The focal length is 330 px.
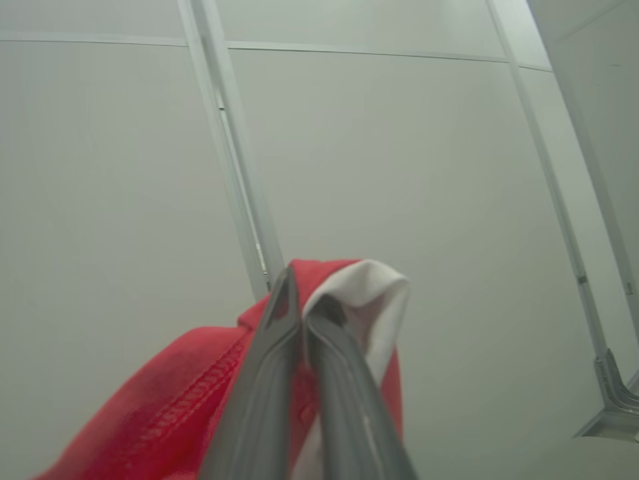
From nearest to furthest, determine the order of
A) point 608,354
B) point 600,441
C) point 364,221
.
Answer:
point 600,441, point 364,221, point 608,354

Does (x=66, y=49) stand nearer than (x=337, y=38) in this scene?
Yes

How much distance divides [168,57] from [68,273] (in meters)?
0.424

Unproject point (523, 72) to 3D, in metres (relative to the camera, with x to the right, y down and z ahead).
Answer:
(0.670, -0.550, 1.094)

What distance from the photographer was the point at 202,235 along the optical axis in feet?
1.865

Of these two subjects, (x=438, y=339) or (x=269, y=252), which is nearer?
(x=269, y=252)

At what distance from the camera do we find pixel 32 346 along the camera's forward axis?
16.72 inches

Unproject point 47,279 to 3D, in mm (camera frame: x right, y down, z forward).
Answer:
(-393, 57, 450)

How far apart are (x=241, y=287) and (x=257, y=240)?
0.094 metres

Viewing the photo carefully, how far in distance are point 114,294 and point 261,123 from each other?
1.353ft

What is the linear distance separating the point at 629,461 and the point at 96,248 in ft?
2.680

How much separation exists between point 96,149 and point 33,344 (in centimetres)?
30.8

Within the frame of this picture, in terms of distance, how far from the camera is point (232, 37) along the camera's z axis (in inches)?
26.20

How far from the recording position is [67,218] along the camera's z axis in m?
0.479

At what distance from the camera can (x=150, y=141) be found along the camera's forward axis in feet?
1.835

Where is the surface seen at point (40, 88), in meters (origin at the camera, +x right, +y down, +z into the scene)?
(-0.440, -0.241, 0.497)

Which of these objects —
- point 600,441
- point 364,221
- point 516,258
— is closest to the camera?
point 600,441

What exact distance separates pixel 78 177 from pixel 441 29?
1006 millimetres

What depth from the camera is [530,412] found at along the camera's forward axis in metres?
0.829

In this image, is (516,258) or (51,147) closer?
(51,147)

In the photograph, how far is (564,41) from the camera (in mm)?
935

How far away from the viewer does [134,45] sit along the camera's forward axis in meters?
0.579

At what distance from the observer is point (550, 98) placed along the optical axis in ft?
3.424
